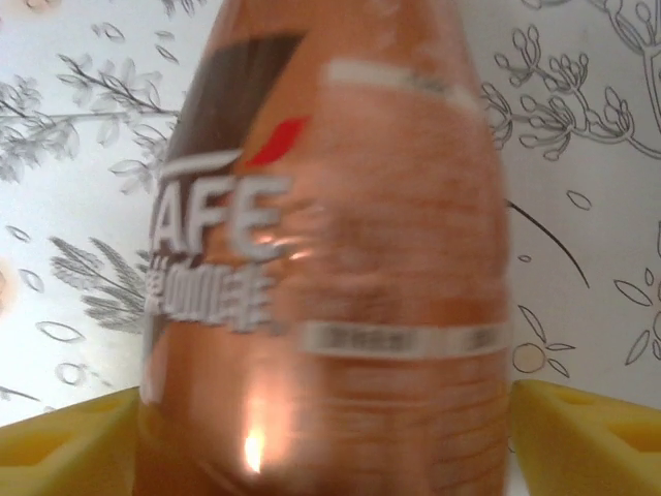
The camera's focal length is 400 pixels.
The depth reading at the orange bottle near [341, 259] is six centimetres.
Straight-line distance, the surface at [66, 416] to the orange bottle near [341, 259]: six centimetres.
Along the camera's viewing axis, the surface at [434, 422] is six centimetres out.
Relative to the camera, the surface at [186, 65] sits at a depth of ten centimetres.
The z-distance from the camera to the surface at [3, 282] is ten centimetres.
